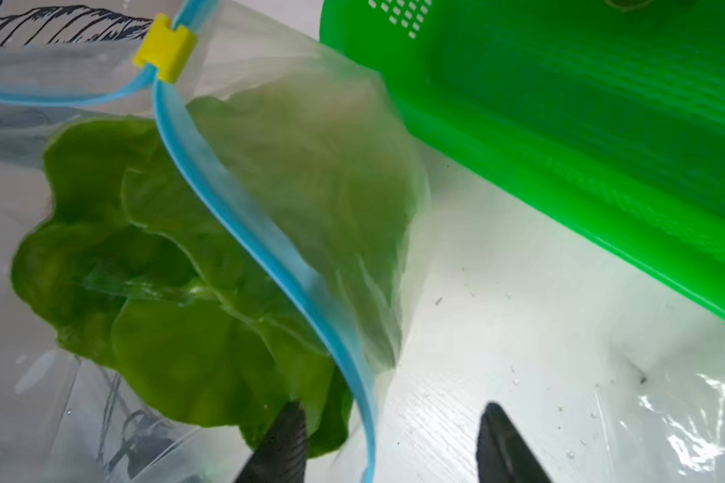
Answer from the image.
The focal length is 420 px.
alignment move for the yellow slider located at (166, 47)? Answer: Left 56 millimeters, up 69 millimeters.
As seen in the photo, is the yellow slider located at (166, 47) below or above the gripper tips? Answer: Above.
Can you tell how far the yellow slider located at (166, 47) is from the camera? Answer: 105 millimeters.
